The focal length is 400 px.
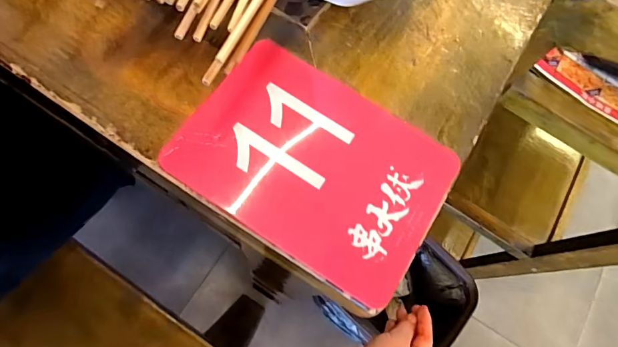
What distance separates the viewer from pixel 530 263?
1.960ft

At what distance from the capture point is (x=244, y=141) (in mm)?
171

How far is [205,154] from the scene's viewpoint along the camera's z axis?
6.63 inches

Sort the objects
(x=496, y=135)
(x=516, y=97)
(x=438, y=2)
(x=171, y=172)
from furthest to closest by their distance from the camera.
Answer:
(x=496, y=135) > (x=516, y=97) > (x=438, y=2) > (x=171, y=172)

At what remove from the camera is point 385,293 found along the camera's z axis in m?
0.16

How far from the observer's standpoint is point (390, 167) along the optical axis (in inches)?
6.95

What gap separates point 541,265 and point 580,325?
1.464ft

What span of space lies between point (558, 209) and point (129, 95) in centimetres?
66.3

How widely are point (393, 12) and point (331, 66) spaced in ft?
0.16

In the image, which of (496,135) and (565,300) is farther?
(565,300)

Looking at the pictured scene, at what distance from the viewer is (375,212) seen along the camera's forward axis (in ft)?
0.56

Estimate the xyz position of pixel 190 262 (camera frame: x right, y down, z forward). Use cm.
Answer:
(-25.7, 19.3, 86.4)

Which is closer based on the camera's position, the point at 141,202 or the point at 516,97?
the point at 516,97

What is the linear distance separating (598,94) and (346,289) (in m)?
0.35

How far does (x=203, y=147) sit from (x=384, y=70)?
9.3 cm

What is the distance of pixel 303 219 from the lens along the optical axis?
0.543ft

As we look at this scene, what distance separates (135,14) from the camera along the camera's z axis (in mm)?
184

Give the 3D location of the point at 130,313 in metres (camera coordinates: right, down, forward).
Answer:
(-0.204, 0.160, 0.455)

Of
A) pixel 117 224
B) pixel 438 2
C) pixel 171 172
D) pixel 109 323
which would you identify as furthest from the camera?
pixel 117 224

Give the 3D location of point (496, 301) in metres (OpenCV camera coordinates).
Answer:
(0.431, 0.295, 0.915)

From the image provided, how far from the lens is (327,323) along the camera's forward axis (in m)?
0.86

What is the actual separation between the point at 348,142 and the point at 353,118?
1.2cm

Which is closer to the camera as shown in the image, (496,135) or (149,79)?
(149,79)
